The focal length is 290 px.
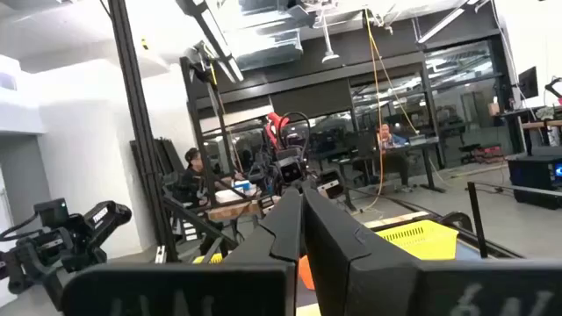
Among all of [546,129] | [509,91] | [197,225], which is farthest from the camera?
[509,91]

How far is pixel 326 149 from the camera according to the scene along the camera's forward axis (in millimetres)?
4476

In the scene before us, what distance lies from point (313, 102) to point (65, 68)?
3.354 metres

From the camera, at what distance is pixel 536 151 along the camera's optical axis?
10.262ft

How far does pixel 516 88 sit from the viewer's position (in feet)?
11.509

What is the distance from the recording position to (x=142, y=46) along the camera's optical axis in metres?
3.554

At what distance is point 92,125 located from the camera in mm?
3550

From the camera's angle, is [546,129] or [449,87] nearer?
[546,129]

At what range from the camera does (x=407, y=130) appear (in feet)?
14.695

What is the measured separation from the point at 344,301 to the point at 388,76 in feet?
16.180

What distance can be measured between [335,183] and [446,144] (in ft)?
15.109

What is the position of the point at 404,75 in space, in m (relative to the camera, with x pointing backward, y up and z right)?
(-4.504, 1.301, 1.967)

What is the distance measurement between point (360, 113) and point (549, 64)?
7.353 ft

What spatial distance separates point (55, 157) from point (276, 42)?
128.09 inches

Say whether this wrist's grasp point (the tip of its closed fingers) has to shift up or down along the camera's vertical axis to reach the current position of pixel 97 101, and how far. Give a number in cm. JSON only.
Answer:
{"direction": "up", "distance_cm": 71.9}

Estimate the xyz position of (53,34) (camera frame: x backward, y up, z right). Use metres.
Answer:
(-3.130, 1.355, -2.498)

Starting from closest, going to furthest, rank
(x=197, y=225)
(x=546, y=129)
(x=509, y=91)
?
(x=197, y=225), (x=546, y=129), (x=509, y=91)

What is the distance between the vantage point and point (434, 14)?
4453 mm

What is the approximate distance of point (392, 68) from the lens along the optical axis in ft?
14.775

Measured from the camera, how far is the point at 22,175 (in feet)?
10.895

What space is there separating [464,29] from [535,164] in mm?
2634

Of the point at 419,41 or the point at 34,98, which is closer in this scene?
the point at 34,98

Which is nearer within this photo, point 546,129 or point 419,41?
point 546,129

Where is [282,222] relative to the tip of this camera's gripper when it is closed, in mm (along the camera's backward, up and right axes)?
(32, 1, -10)

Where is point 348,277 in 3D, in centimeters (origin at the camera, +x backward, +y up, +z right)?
(-6.0, -2.5, 1.4)

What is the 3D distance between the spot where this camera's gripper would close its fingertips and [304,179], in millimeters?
506

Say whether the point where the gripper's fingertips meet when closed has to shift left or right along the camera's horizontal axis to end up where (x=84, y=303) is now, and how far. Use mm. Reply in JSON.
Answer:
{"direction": "left", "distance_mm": 34}
